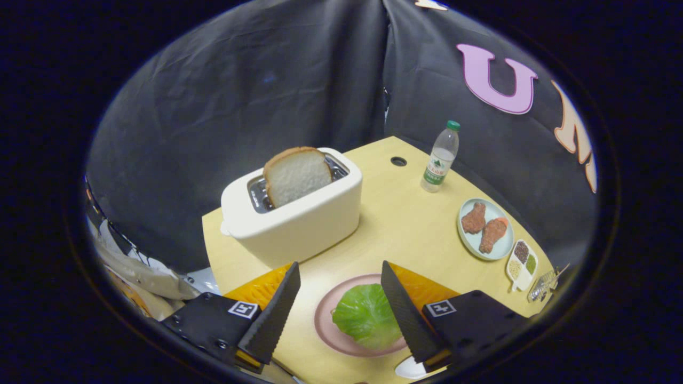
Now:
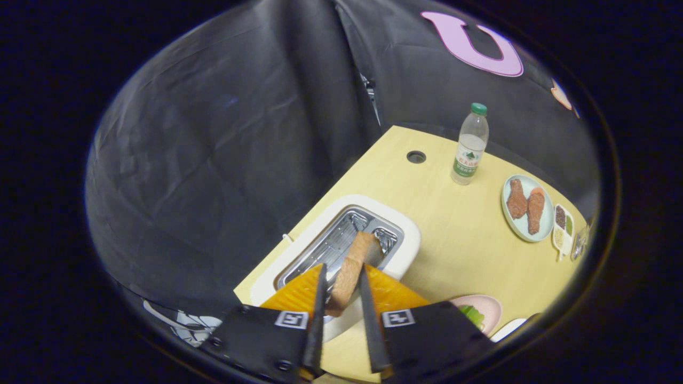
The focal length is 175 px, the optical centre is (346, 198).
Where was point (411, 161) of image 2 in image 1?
[393, 163]
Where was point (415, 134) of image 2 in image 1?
[407, 146]
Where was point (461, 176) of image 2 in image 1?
[429, 183]
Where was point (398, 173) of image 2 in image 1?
[377, 168]
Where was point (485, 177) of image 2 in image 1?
[451, 191]
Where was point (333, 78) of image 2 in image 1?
[360, 83]
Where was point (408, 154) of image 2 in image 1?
[393, 158]
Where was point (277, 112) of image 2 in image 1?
[305, 95]
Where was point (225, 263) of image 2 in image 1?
[206, 201]
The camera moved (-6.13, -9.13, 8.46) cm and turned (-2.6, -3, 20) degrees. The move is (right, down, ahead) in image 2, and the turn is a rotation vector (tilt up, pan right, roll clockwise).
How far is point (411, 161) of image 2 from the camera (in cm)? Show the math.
In image 1: (393, 163)
Lens distortion: too large to triangulate
Depth by eye: about 46.0 cm
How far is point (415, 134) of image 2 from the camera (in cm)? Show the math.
In image 1: (407, 146)
Lens distortion: too large to triangulate
Depth by eye: about 54.1 cm
